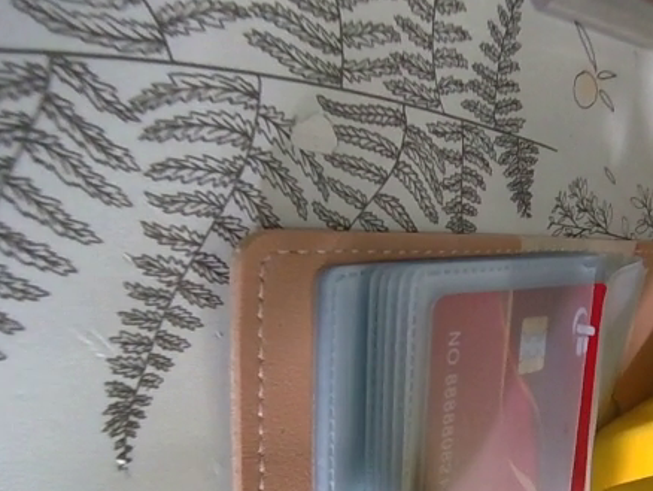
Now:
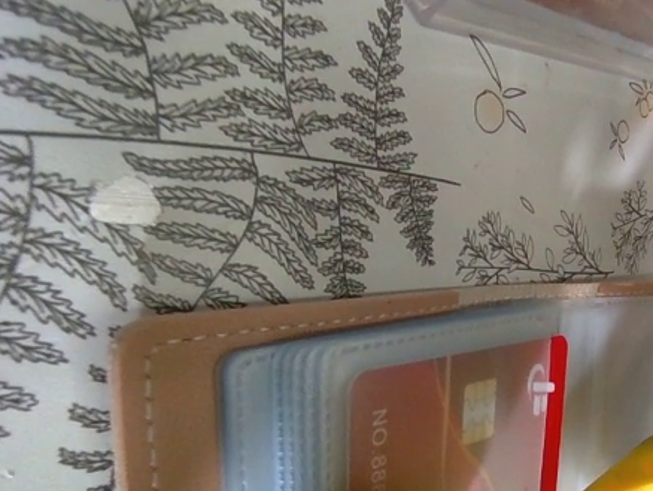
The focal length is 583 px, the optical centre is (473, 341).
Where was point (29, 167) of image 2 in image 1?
[257, 100]
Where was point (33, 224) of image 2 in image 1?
[255, 144]
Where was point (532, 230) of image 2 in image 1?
[612, 199]
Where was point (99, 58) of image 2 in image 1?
[309, 21]
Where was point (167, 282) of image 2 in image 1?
[336, 202]
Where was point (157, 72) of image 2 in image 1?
[345, 34]
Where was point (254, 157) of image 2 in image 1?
[405, 109]
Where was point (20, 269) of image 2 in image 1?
[243, 177]
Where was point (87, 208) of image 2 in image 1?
[289, 135]
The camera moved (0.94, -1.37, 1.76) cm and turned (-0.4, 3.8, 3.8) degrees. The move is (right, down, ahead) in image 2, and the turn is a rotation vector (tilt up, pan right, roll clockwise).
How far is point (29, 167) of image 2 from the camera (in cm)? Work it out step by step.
Match in image 1: (257, 100)
Lens distortion: too large to triangulate
Estimated depth ≈ 6.2 cm
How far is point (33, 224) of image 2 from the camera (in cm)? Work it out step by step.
Match in image 1: (255, 144)
Lens distortion: small
Without the rotation = (255, 144) rotated by (0.4, -3.8, -3.8) degrees = (196, 150)
Parallax in x = 196 - 33 = 163 px
Pixels from centre = 196 - 473 = -277 px
Depth = (focal length × move right - pixels from centre × move ahead) / parallax = (583 × 0.94 - (-277) × 1.76) / 163 = (548.02 - (-487.52)) / 163 = 1035.54 / 163 = 6.4 cm
